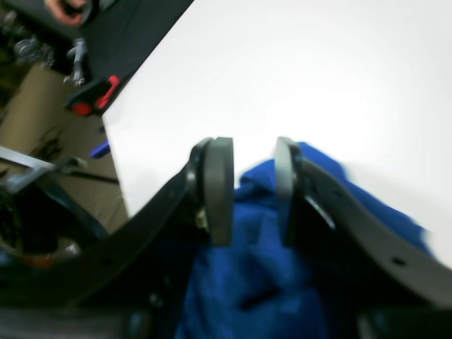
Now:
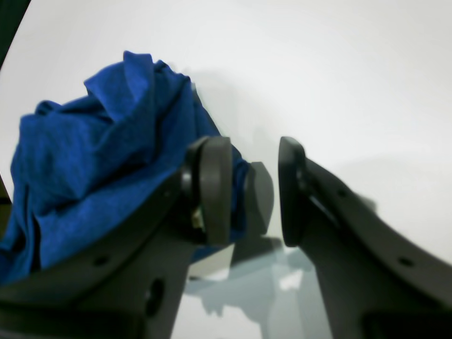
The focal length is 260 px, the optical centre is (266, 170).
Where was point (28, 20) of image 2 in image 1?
[175, 36]
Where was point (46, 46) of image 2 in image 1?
[190, 66]
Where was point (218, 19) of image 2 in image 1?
[404, 98]
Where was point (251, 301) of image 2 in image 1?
out of view
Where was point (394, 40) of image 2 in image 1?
out of view
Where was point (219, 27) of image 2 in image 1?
[403, 107]
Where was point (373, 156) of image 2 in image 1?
out of view
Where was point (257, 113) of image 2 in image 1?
[438, 210]
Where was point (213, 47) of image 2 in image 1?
[392, 125]
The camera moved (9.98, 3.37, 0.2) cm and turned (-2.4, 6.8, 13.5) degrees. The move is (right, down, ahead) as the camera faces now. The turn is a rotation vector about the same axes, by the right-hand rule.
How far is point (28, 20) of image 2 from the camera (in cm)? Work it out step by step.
Same point in image 1: (175, 36)
Lens distortion: too large to triangulate
Depth by eye ≈ 33.1 cm
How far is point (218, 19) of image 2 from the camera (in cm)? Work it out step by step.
Same point in image 1: (404, 98)
Lens distortion: small
With the camera's turn undone = (404, 98) rotated by (2.4, -6.8, -13.5) degrees = (348, 64)
Disparity in x = 348 - 218 = 130 px
Pixels from centre = 348 - 266 = 82 px
Depth = (focal length × move right - pixels from centre × move ahead) / disparity = (260 × 9.98 - 82 × 0.2) / 130 = (2594.8 - 16.4) / 130 = 2578.4 / 130 = 19.8 cm
